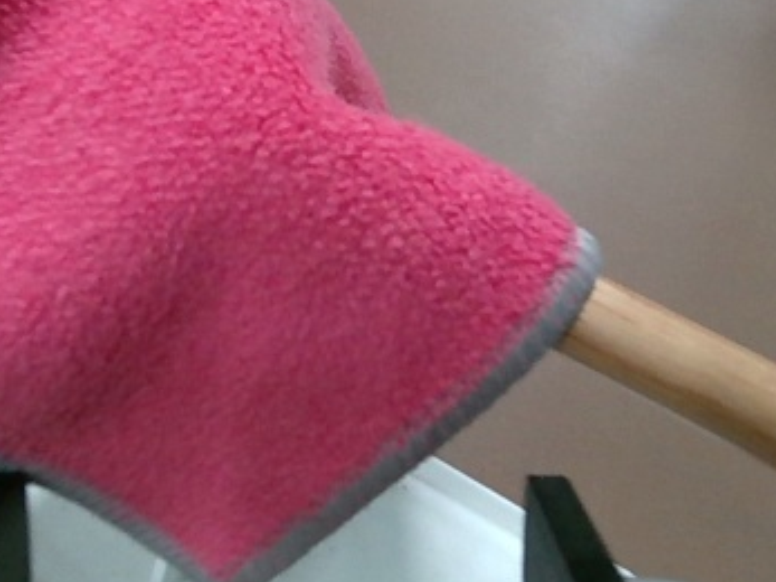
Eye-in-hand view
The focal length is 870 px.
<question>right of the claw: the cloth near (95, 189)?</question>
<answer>no</answer>
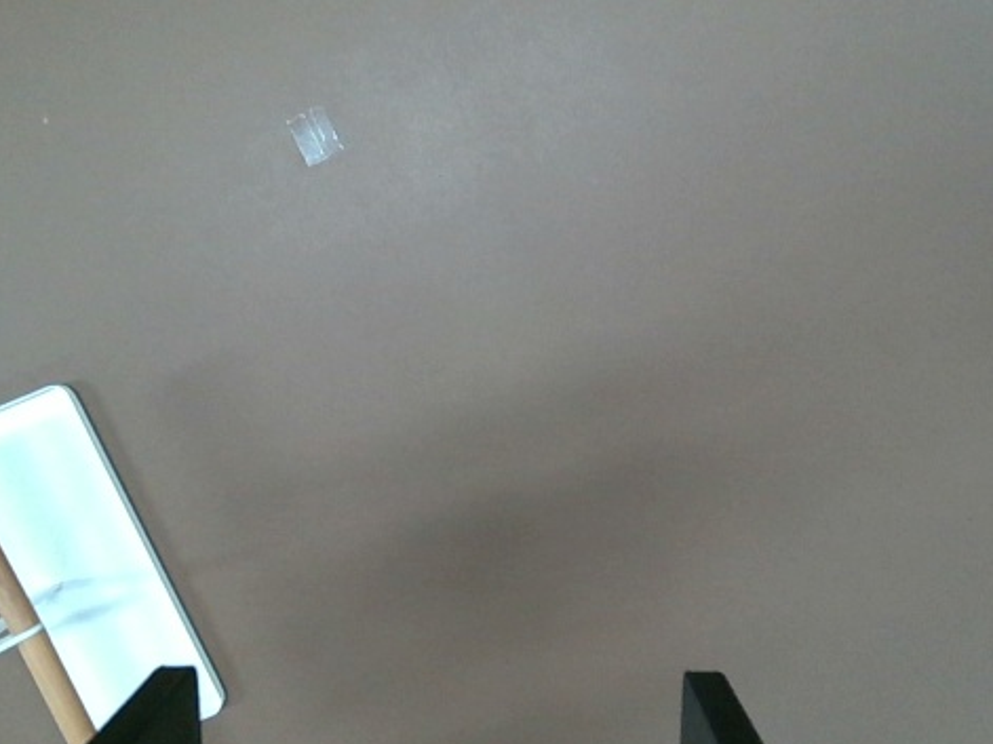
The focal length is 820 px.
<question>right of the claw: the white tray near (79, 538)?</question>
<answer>no</answer>
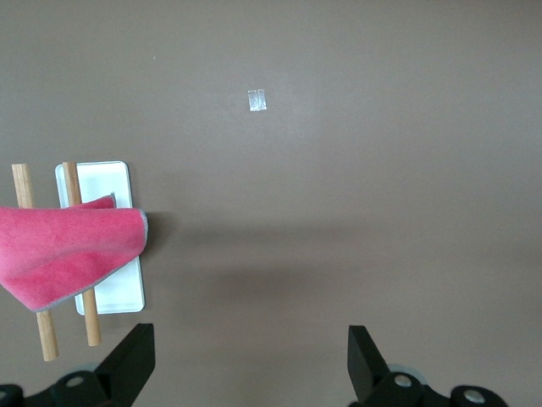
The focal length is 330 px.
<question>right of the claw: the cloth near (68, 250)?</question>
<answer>no</answer>
